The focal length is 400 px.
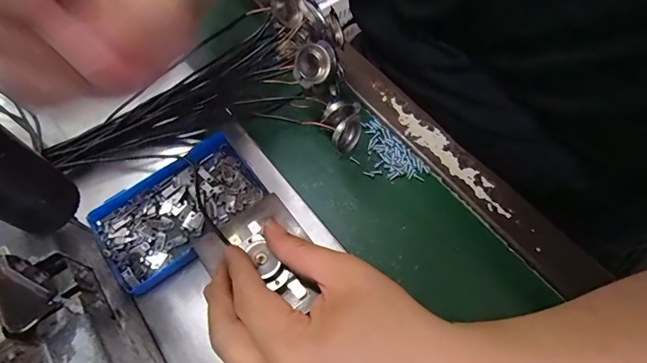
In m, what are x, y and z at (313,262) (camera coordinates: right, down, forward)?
(-0.005, 0.046, 0.230)

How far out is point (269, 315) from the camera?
0.633 feet

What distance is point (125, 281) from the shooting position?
0.267 metres

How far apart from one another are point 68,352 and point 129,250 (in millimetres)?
101

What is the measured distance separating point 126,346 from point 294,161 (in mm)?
183

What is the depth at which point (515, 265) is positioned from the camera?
0.297 m

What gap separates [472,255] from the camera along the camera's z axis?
30.4cm

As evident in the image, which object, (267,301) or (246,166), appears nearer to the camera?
(267,301)

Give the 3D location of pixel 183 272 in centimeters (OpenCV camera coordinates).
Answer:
(-9.8, 6.4, 28.2)

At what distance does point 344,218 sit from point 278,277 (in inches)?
3.59

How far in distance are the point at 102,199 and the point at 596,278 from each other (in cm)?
36.5

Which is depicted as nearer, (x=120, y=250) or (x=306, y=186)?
(x=120, y=250)

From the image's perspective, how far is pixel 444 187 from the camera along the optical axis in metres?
0.329

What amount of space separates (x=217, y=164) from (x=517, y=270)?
0.776ft

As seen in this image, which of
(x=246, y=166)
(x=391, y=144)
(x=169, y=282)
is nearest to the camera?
(x=169, y=282)

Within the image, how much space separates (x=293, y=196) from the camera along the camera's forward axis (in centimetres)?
30.3

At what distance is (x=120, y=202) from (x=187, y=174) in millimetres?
50

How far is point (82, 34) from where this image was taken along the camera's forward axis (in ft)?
0.474

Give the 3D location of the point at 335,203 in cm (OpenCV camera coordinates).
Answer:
(1.0, 1.8, 31.9)

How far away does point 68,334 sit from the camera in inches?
7.40

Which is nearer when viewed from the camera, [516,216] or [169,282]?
[169,282]

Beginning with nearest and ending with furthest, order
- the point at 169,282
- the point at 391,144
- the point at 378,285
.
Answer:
the point at 378,285 < the point at 169,282 < the point at 391,144

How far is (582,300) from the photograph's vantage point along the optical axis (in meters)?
0.250
